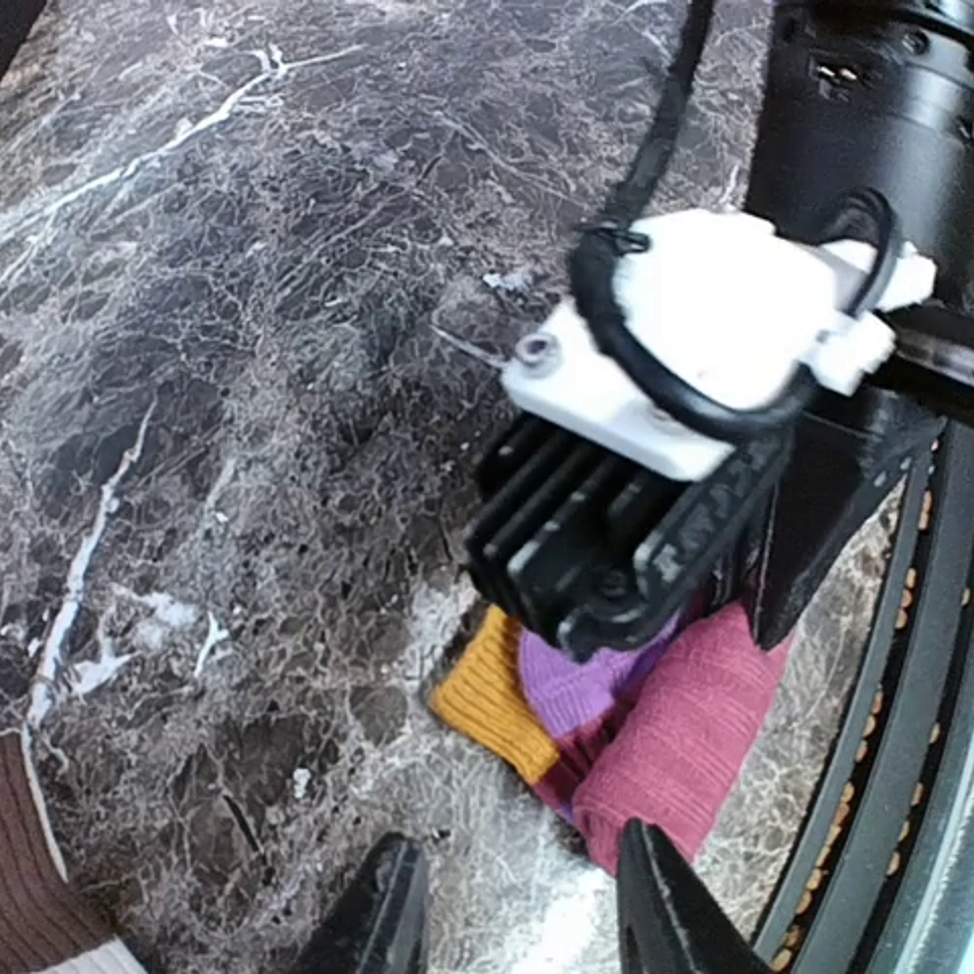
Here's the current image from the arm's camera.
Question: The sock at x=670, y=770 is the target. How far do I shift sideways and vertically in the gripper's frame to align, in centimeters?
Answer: 3.6 cm to the right, then 3.7 cm down.

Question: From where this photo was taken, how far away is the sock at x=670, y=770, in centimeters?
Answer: 15.2 cm.

